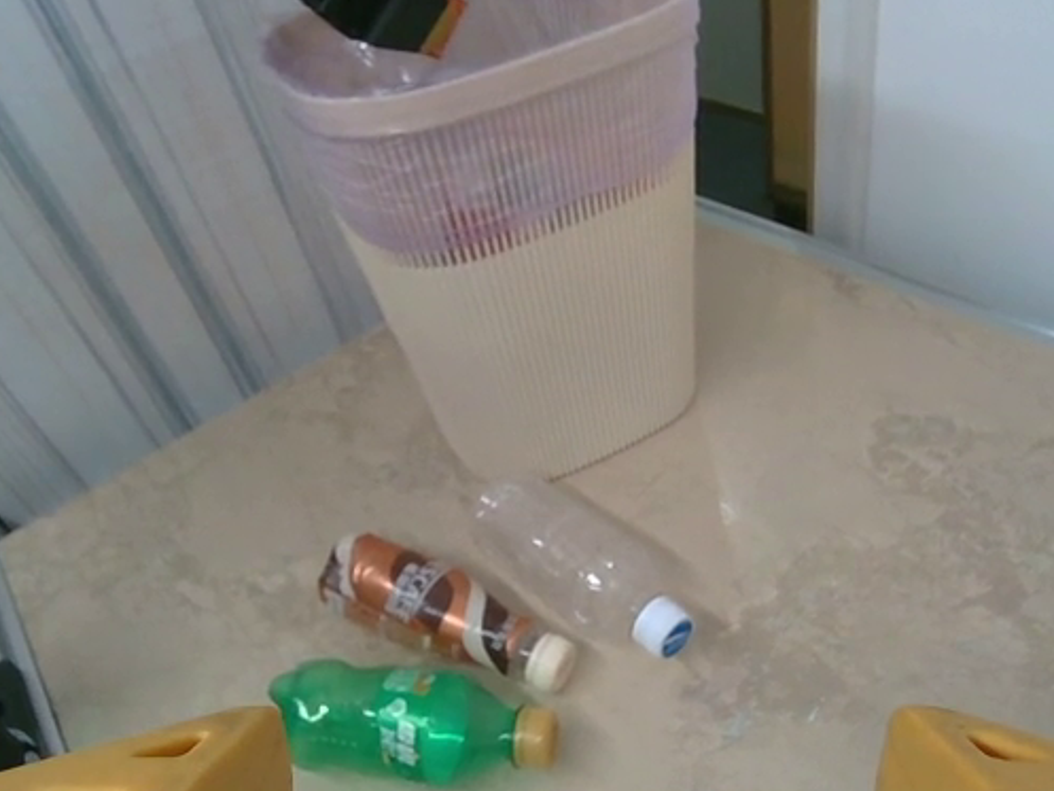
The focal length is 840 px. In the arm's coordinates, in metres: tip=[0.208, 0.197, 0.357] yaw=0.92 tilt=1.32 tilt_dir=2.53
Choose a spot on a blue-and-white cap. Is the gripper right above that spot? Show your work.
Blue-and-white cap: pixel (662, 626)
Spot straight below the gripper: below the image
Gap right in the image: about -0.003 m
Gap up in the image: about 0.232 m
Image right, in the arm's axes = (cos(yaw), sin(yaw)) = (cos(0.92), sin(0.92)) = (0.606, 0.796)
Image up, in the arm's axes = (-sin(yaw), cos(yaw)) = (-0.796, 0.606)
Move = gap right * image right + gap up * image up = -0.003 * (0.606, 0.796) + 0.232 * (-0.796, 0.606) = (-0.186, 0.138) m
Target = tip + move = (0.208, 0.197) + (-0.186, 0.138) = (0.022, 0.335) m
Distance to move = sqrt((-0.186)^2 + 0.138^2) = 0.232 m
Lined up (within 0.02 m)? 0.232 >= 0.02, so no
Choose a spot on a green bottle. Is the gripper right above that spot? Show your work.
Green bottle: pixel (403, 719)
Spot straight below the gripper: below the image
Gap right in the image: about -0.139 m
Gap up in the image: about 0.179 m
Image right, in the arm's axes = (cos(yaw), sin(yaw)) = (cos(0.92), sin(0.92)) = (0.606, 0.796)
Image up, in the arm's axes = (-sin(yaw), cos(yaw)) = (-0.796, 0.606)
Move = gap right * image right + gap up * image up = -0.139 * (0.606, 0.796) + 0.179 * (-0.796, 0.606) = (-0.227, -0.002) m
Target = tip + move = (0.208, 0.197) + (-0.227, -0.002) = (-0.019, 0.195) m
Distance to move = sqrt((-0.227)^2 + (-0.002)^2) = 0.227 m
Lined up (within 0.02 m)? 0.227 >= 0.02, so no
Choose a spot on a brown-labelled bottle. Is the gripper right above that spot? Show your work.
Brown-labelled bottle: pixel (435, 603)
Spot straight below the gripper: below the image
Gap right in the image: about -0.135 m
Gap up in the image: about 0.258 m
Image right, in the arm's axes = (cos(yaw), sin(yaw)) = (cos(0.92), sin(0.92)) = (0.606, 0.796)
Image up, in the arm's axes = (-sin(yaw), cos(yaw)) = (-0.796, 0.606)
Move = gap right * image right + gap up * image up = -0.135 * (0.606, 0.796) + 0.258 * (-0.796, 0.606) = (-0.287, 0.049) m
Target = tip + move = (0.208, 0.197) + (-0.287, 0.049) = (-0.079, 0.246) m
Distance to move = sqrt((-0.287)^2 + 0.049^2) = 0.291 m
Lined up (within 0.02 m)? 0.291 >= 0.02, so no
